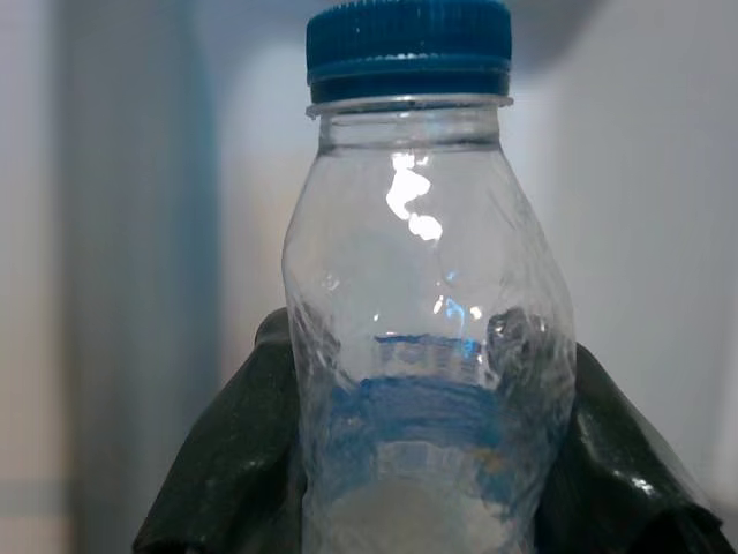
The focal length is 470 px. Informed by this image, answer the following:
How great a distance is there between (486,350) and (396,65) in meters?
0.038

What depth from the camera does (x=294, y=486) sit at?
64mm

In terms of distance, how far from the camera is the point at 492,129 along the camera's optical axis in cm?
6.9

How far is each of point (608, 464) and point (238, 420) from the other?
4.8 centimetres

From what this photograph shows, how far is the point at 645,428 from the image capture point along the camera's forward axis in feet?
0.201

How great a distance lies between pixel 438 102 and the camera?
6.2cm

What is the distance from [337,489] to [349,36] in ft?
0.196

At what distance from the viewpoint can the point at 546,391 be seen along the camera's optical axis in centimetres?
6.3

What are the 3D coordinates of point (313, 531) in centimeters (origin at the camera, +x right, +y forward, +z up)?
(-0.9, 6.8, -3.7)

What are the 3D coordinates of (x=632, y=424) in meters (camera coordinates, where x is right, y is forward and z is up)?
(0.034, 0.061, -0.019)

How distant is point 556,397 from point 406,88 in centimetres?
4.6

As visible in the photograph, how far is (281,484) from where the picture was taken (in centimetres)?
6.1

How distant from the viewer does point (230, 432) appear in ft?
0.201

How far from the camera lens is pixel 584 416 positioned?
0.062m
